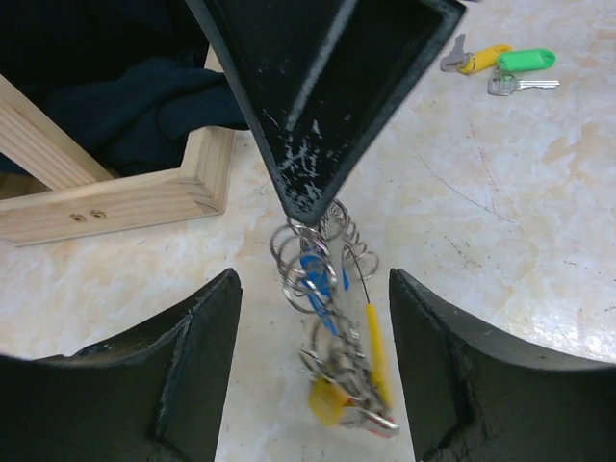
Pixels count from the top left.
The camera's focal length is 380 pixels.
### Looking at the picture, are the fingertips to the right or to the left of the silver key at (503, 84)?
Left

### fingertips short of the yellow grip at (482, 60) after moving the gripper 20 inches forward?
No

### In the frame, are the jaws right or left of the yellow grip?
Left

